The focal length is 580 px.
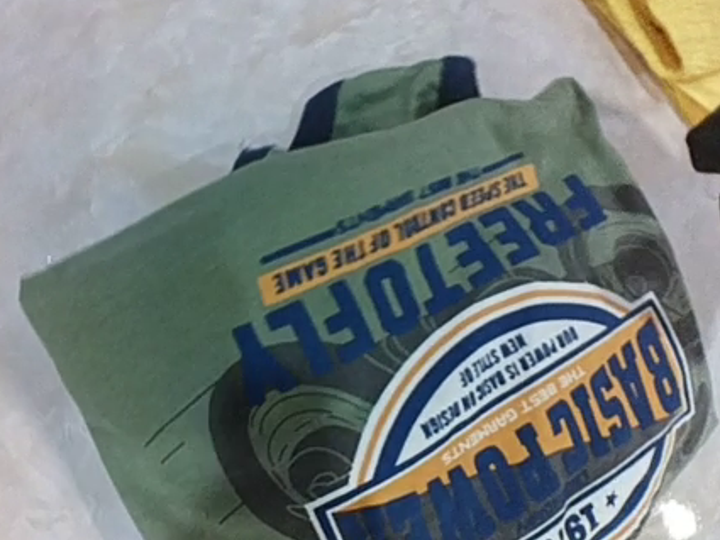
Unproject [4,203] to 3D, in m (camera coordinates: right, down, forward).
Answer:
(-0.154, -0.030, 0.217)

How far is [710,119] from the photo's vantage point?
0.186 meters

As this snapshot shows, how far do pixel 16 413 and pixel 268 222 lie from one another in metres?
0.132

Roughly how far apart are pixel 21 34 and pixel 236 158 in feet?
0.426

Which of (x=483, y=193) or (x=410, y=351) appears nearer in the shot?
(x=410, y=351)

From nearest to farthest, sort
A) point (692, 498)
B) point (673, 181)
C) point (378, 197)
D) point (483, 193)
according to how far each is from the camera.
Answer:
1. point (378, 197)
2. point (483, 193)
3. point (692, 498)
4. point (673, 181)

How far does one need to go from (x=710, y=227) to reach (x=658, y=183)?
0.154ft

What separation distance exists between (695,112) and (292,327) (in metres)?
0.281

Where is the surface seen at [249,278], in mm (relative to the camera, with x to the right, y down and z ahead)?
(-37, 3, 192)

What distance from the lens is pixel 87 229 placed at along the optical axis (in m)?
0.224

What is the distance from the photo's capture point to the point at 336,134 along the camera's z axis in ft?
0.789

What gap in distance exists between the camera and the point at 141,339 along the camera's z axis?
0.179 metres

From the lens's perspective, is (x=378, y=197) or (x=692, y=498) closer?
(x=378, y=197)

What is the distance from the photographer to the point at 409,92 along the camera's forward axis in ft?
0.806

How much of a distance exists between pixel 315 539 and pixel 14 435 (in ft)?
0.425

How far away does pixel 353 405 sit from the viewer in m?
0.198

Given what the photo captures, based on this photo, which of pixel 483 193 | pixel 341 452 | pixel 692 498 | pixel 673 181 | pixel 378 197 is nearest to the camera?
pixel 341 452

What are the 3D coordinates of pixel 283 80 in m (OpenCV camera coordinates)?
(-0.034, -0.089, 0.258)

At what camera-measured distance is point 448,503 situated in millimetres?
199

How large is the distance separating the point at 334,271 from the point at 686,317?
0.169 meters

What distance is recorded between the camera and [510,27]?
0.974ft

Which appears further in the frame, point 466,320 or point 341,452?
point 466,320

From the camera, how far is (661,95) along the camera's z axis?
1.037 ft
